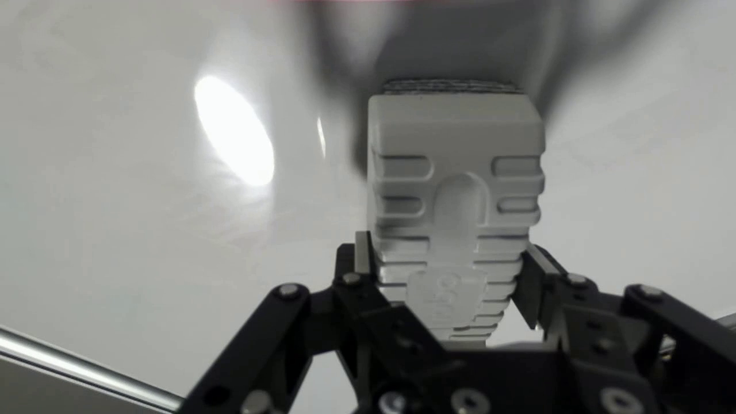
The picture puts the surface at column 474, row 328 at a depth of 16.1 cm.
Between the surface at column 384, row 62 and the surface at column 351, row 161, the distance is 4.7 cm.
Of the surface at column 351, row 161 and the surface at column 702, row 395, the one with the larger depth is the surface at column 351, row 161.
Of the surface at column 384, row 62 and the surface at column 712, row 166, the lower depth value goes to the surface at column 384, row 62.
